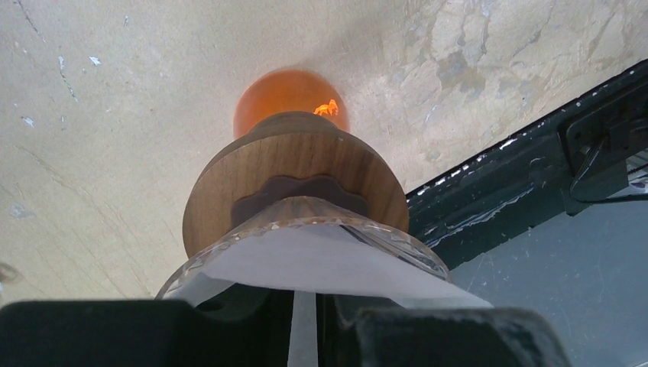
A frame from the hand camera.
Looking at the spot at x=235, y=262 and the spot at x=249, y=189, what sits nearer the lens is the spot at x=235, y=262.
The distance from the camera to the spot at x=264, y=187 is 0.128 m.
Between the spot at x=151, y=326 and the spot at x=623, y=30, the lens is nearest to the spot at x=151, y=326.
The range from the camera to the spot at x=595, y=103 is 0.290 m.
Seen from the camera, the spot at x=165, y=75 lies at a depth of 0.235 m.
From the spot at x=165, y=75 to the spot at x=264, y=187 it is 0.163 m.
